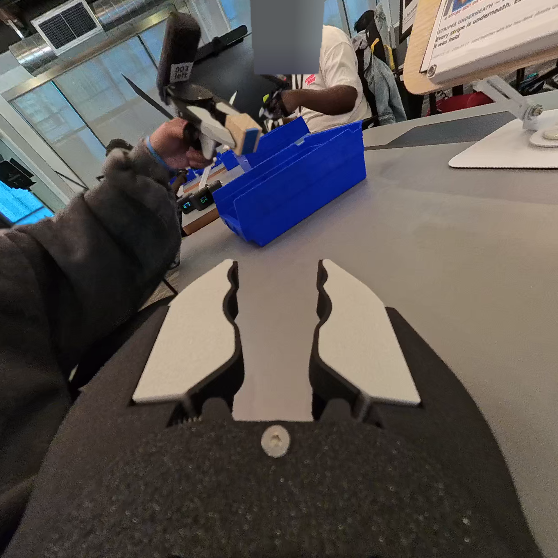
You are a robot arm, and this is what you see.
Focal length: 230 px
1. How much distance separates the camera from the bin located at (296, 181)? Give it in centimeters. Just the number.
41.2
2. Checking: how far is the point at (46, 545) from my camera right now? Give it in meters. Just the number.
0.038
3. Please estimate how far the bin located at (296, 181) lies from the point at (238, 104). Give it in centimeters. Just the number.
389.0
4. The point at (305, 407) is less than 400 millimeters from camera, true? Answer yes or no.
Yes
